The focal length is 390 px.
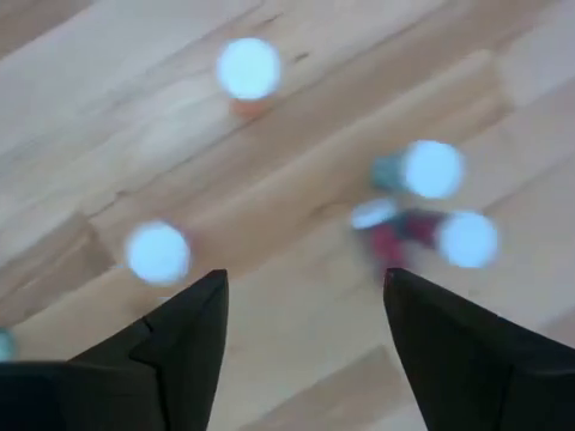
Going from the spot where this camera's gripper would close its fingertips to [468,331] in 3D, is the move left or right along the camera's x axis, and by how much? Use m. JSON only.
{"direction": "right", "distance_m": 0.027}

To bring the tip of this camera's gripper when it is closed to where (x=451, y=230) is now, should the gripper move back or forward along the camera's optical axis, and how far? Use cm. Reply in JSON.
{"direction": "forward", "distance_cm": 7.7}

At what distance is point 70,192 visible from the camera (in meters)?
0.22

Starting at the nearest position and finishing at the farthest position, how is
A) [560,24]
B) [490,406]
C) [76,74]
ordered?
[490,406] < [76,74] < [560,24]

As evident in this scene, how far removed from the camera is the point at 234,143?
9.03 inches

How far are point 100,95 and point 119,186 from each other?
0.173 feet

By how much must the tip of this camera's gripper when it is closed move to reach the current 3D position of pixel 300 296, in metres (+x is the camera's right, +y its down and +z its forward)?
(0.002, 0.030, 0.134)

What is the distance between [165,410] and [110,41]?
0.713 ft

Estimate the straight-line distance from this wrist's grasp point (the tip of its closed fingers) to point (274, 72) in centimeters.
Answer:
10.1

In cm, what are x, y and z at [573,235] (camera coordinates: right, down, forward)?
(18.9, 1.3, 26.3)

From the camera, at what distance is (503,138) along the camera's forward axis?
0.25 meters

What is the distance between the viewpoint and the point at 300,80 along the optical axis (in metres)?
0.23

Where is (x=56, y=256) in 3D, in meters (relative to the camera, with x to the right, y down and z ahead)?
(-0.137, 0.024, 0.223)

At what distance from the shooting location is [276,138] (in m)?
0.23

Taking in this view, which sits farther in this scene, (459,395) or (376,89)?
(376,89)

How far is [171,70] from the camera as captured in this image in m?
0.22

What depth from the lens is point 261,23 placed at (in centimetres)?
22.5

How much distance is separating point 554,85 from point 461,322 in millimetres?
246

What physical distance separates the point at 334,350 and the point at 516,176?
0.530 feet

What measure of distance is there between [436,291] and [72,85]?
0.22 meters

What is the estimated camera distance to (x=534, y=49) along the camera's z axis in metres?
0.25

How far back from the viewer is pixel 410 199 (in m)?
0.25

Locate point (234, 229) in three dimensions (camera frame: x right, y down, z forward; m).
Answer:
(-0.033, 0.008, 0.234)

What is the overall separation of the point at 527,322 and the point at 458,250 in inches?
4.91

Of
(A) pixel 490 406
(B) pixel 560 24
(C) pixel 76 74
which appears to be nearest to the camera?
(A) pixel 490 406

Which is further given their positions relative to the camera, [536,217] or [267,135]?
[536,217]

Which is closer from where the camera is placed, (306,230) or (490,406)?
(490,406)
